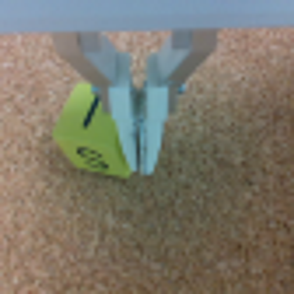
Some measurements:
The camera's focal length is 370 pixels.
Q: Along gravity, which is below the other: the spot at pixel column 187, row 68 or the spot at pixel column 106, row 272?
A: the spot at pixel column 106, row 272
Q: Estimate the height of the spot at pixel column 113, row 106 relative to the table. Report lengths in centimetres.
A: about 1.9 cm
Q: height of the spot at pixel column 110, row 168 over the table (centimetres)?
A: about 1.9 cm
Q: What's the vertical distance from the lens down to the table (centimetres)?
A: about 18.9 cm
